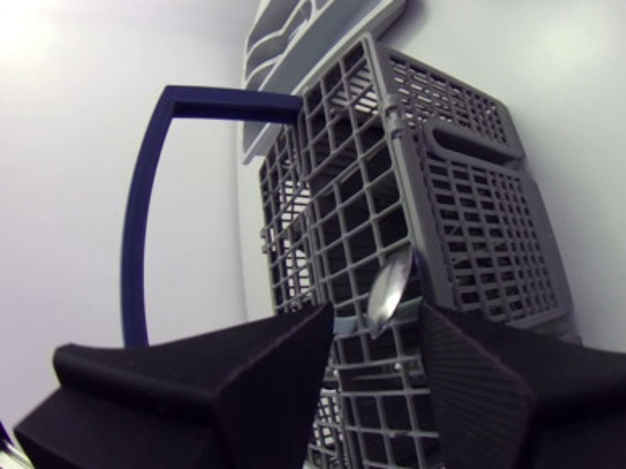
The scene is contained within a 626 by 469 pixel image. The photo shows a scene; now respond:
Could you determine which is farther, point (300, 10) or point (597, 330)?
point (300, 10)

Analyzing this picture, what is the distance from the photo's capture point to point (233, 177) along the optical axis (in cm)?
80.8

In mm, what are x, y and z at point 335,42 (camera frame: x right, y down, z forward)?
(22, -242, 420)

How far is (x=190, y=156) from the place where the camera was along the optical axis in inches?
30.45

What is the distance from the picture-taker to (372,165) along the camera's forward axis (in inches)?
6.11

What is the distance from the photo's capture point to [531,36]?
0.624 ft

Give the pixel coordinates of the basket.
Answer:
[476, 194]

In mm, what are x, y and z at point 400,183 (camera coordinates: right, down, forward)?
(32, -19, 133)

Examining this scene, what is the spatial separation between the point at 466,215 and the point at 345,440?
0.398 ft

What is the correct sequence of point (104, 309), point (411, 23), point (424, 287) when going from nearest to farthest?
point (424, 287), point (411, 23), point (104, 309)

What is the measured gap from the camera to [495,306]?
137 millimetres

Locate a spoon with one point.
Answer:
(390, 288)

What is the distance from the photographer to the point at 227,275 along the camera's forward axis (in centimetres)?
71.6

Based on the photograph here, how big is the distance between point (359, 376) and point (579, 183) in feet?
0.529

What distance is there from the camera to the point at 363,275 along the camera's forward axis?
158mm

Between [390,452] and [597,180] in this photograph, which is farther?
[597,180]

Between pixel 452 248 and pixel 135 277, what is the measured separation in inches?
5.10

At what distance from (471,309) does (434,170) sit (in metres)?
0.062

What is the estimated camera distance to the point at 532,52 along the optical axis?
19.1cm
